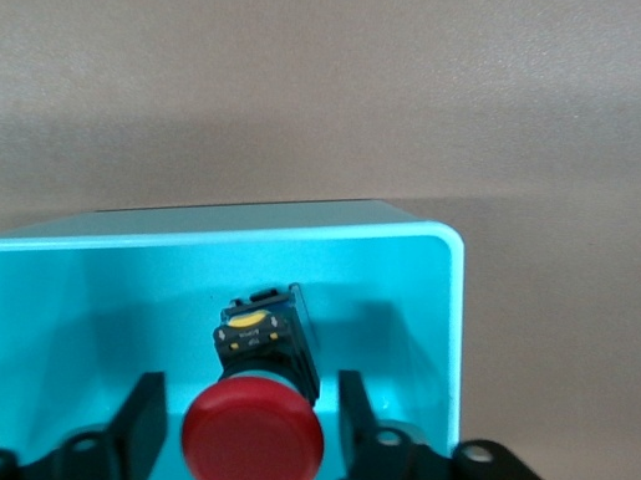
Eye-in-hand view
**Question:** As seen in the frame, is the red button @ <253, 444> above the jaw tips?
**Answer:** No

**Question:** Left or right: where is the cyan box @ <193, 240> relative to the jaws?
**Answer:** Left

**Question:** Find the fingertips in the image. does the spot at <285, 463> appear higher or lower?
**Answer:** Lower

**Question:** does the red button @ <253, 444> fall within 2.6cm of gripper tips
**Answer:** No

